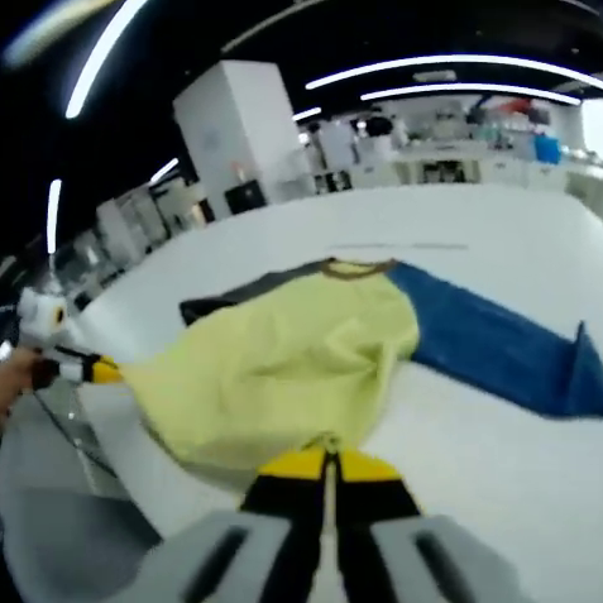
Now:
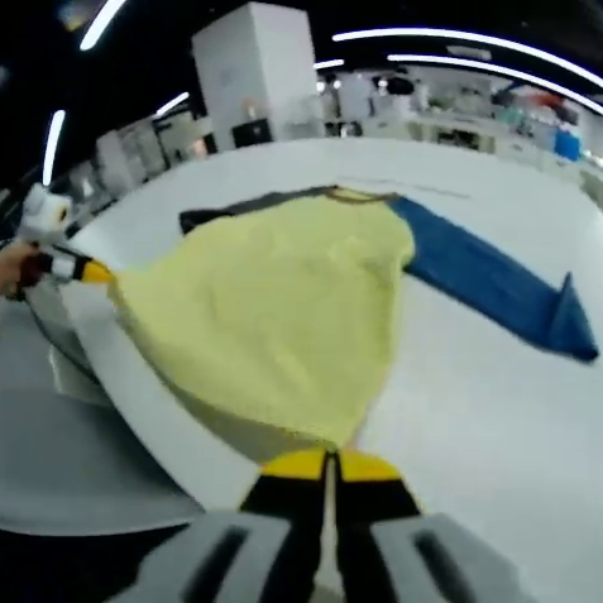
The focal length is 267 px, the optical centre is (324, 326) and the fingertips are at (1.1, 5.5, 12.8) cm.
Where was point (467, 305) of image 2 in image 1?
[476, 386]
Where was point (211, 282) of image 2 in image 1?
[219, 377]
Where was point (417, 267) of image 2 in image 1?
[423, 350]
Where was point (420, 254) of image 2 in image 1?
[424, 333]
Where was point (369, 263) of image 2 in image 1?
[371, 349]
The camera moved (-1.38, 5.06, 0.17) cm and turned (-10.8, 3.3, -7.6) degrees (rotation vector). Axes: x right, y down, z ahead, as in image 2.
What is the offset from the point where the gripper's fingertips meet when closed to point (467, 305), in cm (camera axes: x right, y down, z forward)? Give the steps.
Same point in image 1: (476, 386)
Lens distortion: too large to triangulate
Estimated depth ≈ 23.0 cm
Right of the camera ≈ 13.6 cm
Down from the camera ≈ -2.0 cm
From the fingertips = (right, down, depth) - fingertips = (13.6, -2.0, 23.0) - (1.1, 5.5, 12.8) = (12.5, -7.5, 10.2) cm
Would the fingertips close on that exact spot? no
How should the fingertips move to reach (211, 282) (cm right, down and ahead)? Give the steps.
Same point in image 1: (219, 377)
Lens distortion: too large to triangulate
Estimated depth ≈ 30.8 cm
Right of the camera ≈ -14.0 cm
Down from the camera ≈ -5.4 cm
From the fingertips = (right, down, depth) - fingertips = (-14.0, -5.4, 30.8) - (1.1, 5.5, 12.8) = (-15.1, -10.9, 18.0) cm
Would the fingertips close on that exact spot? no
